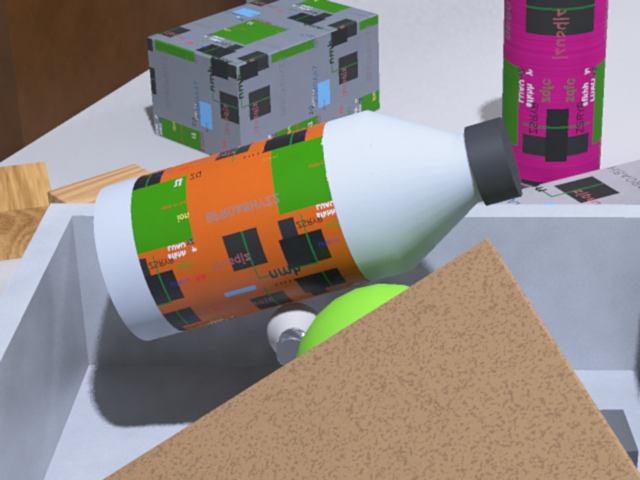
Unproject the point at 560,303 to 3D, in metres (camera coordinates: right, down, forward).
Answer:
(0.100, 0.026, 0.656)

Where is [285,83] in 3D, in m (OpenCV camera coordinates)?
(-0.019, -0.088, 0.883)

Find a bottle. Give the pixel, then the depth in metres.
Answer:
[291, 217], 0.560 metres

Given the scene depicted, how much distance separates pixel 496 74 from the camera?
997 mm

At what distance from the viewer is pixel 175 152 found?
2.957ft

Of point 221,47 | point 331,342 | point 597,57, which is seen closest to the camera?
point 331,342

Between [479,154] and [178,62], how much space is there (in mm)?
360

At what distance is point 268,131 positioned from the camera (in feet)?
2.903

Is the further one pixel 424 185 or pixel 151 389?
pixel 151 389

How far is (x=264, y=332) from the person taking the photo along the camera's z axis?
2.207 ft

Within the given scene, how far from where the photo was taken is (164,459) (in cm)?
42.3

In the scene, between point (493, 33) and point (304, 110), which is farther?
point (493, 33)

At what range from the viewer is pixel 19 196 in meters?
0.790

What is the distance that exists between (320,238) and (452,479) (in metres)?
0.199

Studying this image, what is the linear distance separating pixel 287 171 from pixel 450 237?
107 mm

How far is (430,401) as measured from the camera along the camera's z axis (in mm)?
391

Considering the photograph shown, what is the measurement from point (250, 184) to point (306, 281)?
4.1cm

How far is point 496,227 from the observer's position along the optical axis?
2.108 feet
